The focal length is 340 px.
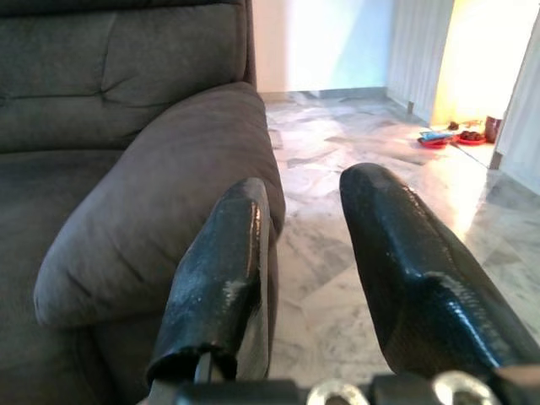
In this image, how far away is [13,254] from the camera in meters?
0.441

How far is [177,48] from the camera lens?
77.6cm

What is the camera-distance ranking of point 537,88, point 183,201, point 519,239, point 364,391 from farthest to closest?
point 537,88 > point 519,239 > point 183,201 > point 364,391

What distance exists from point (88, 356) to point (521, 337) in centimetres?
45.9

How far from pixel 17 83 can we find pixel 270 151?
71.1cm

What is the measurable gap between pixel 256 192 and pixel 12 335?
1.457ft

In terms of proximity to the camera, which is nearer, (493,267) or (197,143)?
(197,143)

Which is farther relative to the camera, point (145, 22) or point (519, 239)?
point (519, 239)

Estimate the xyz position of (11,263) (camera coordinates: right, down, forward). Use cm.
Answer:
(-33.3, 9.0, 43.0)

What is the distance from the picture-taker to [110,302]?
31.4 cm

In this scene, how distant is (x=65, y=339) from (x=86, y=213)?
0.502 feet

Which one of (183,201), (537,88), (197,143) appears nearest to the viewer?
(183,201)

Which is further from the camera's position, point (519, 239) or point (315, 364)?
point (519, 239)

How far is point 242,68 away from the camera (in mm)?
850

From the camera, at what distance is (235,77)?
0.834m

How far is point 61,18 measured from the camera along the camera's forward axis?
79.2 cm

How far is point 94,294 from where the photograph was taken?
31.3cm

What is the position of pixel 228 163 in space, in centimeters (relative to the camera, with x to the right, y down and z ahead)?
(-4.9, -3.6, 39.0)

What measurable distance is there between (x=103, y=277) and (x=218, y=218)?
0.288 meters

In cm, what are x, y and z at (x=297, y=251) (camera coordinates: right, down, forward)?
(8.8, 19.0, 111.5)

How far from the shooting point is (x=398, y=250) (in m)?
0.063

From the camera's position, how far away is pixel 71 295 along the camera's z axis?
31.7cm

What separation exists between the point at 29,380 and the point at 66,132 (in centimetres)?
60.2
